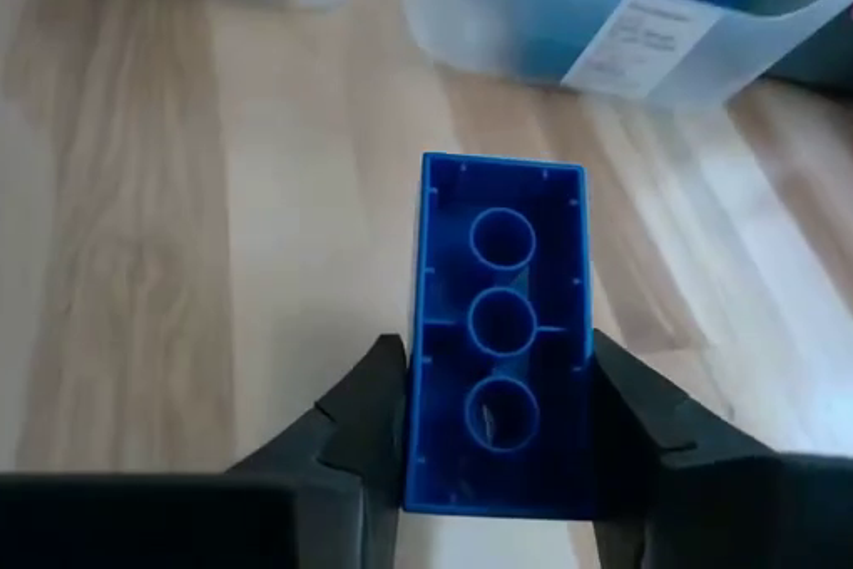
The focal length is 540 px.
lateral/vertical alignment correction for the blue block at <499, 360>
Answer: Right: 0.4 cm / up: 0.8 cm
